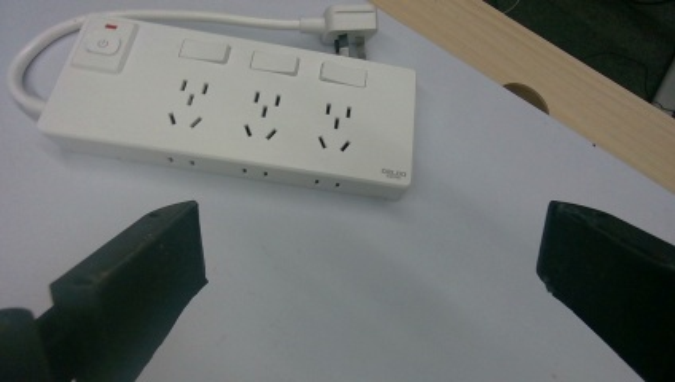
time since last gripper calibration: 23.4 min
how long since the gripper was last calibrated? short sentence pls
The gripper was last calibrated 23.4 min ago.
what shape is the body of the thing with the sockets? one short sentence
It's a long rectangular block.
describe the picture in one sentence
A white power strip with its cord and plug lies on a pale tabletop with a wooden edge beyond it, and two dark gripper fingers show at the lower left and right.
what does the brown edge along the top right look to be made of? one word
Wood
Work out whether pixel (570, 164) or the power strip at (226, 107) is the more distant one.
Pixel (570, 164).
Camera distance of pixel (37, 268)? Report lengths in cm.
About 18.8 cm.
